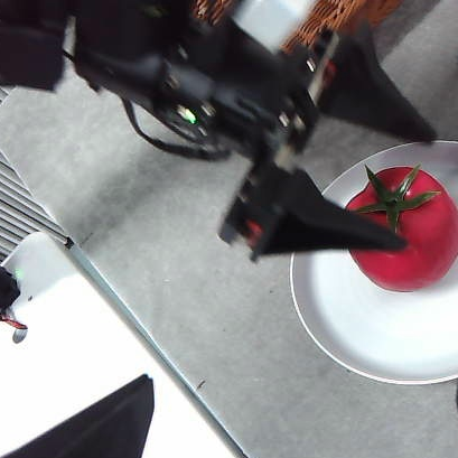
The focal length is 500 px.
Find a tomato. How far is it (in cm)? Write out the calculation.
Location: (402, 198)
Edge pixels: (402, 166), (407, 291)
Apparent size = √((407 − 402)² + (291 − 166)²) = 125 px
Real size ≈ 8.2 cm
Distance = focal length × real size ÷ apparent size = 500 × 8.2 ÷ 125 = 32.8 cm
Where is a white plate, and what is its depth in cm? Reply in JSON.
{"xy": [445, 329], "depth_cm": 34.0}
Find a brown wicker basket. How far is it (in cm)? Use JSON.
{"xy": [333, 17], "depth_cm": 41.5}
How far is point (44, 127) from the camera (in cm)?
63.7
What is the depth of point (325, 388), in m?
0.360
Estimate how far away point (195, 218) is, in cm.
47.5
